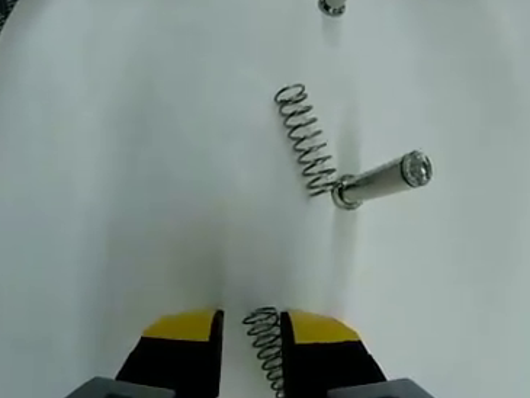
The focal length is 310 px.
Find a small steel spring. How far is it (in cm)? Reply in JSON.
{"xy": [299, 122], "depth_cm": 14.7}
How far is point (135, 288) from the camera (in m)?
0.126
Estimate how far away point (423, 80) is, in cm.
16.4
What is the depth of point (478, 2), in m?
0.195
